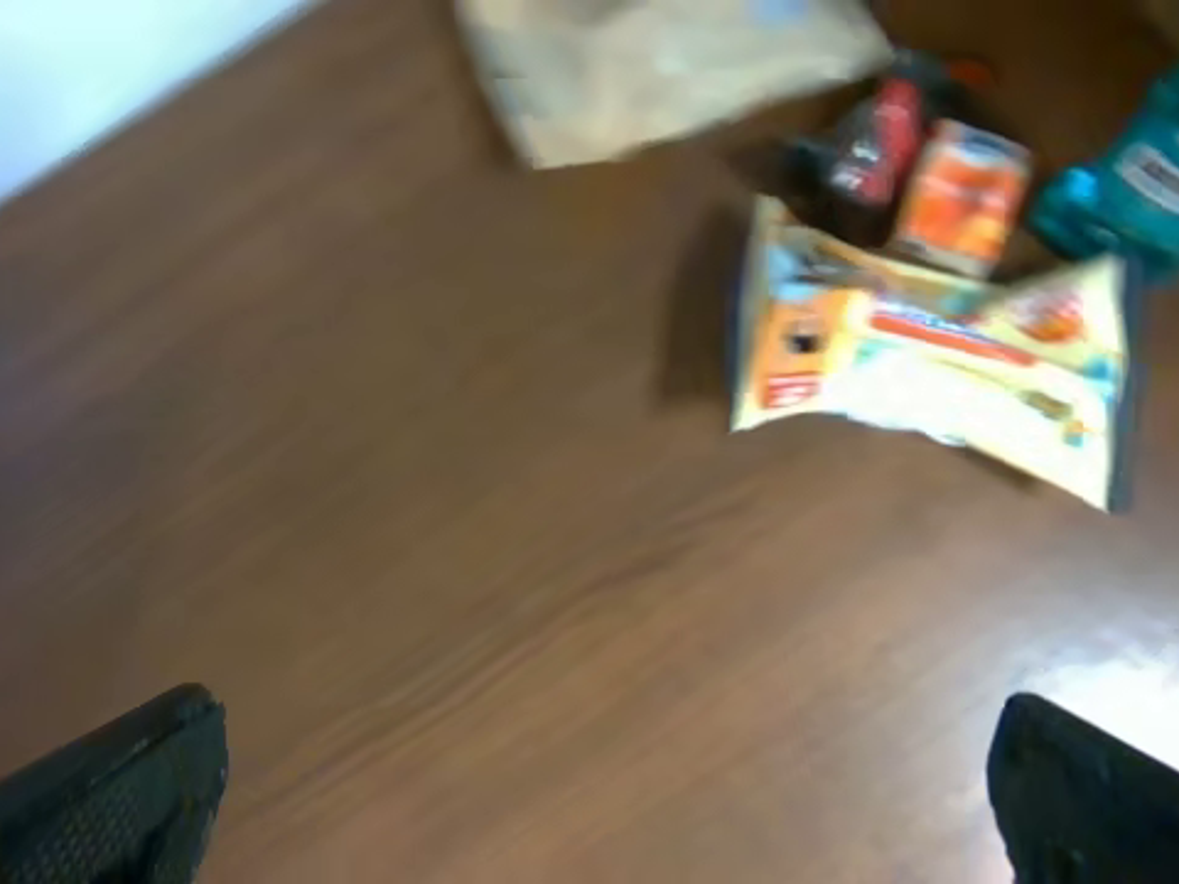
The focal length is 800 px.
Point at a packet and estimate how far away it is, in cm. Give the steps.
Location: (892, 345)
Endpoints: (739, 321), (1127, 386)
Span in pixels = √((1127 − 739)² + (386 − 321)²) = 393 px
Actual span ≈ 19.7 cm
Distance from the camera = focal length × actual span ÷ span in pixels = 800 × 19.7 ÷ 393 = 40.1 cm
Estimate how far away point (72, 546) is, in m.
0.45
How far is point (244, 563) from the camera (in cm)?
44.7
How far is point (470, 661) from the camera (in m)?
0.43
